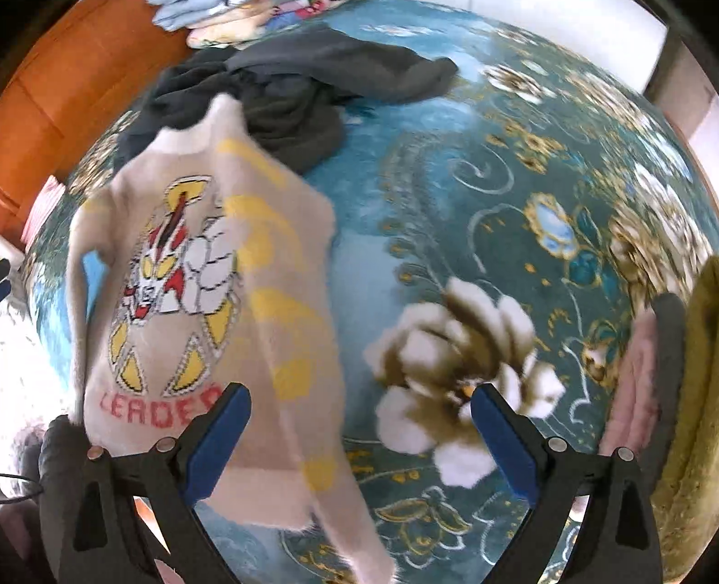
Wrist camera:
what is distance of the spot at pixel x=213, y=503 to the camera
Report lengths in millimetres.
150 millimetres.
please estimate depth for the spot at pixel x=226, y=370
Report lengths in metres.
0.201 metres.
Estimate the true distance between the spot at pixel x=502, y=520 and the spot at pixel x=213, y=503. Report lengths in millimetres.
232 millimetres.
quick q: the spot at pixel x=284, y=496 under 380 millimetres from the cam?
Yes.
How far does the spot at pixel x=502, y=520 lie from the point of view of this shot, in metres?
0.144 metres.
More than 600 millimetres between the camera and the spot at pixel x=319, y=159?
No.
